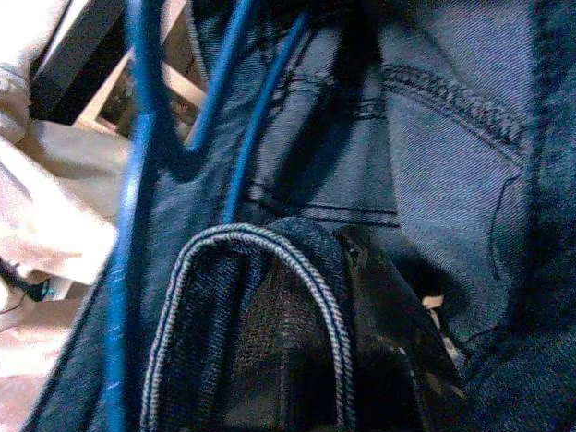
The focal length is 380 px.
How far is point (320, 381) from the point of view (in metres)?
0.057

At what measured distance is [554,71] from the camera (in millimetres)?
94

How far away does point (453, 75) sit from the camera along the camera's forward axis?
11.0cm

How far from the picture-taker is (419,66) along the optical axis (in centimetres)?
11.6

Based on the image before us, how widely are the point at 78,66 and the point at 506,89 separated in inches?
9.13

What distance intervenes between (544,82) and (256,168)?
0.085 metres

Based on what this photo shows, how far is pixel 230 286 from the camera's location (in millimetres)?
78

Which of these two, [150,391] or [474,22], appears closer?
[150,391]

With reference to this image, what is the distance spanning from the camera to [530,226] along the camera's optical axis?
0.101 m

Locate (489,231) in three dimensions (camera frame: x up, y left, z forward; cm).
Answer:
(-0.4, -5.8, 10.5)

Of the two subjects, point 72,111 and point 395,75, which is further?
point 72,111

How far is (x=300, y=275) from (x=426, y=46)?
0.089 m

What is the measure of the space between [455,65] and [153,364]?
0.362ft

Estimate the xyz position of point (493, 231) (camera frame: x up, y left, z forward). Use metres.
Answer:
(-0.004, -0.058, 0.105)

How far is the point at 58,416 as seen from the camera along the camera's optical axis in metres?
0.079

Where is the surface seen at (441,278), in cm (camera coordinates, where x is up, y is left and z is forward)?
(-2.0, -4.9, 11.9)

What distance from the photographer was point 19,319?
266mm

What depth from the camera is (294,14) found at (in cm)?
13.1

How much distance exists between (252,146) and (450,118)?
2.48 inches

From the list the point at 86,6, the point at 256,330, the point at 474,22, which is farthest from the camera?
the point at 86,6

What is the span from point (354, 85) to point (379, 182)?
0.037m

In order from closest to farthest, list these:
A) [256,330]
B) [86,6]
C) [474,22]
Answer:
[256,330]
[474,22]
[86,6]

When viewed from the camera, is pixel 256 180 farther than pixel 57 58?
No
